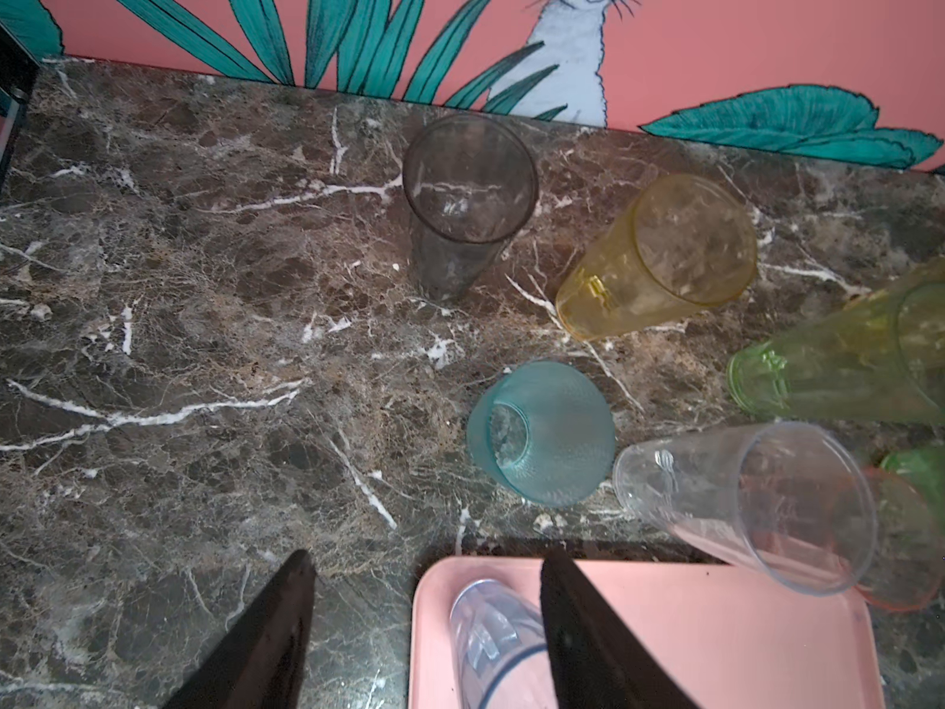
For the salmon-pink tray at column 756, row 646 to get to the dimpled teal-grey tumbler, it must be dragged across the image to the left.
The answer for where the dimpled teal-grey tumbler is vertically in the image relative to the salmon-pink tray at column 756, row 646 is up.
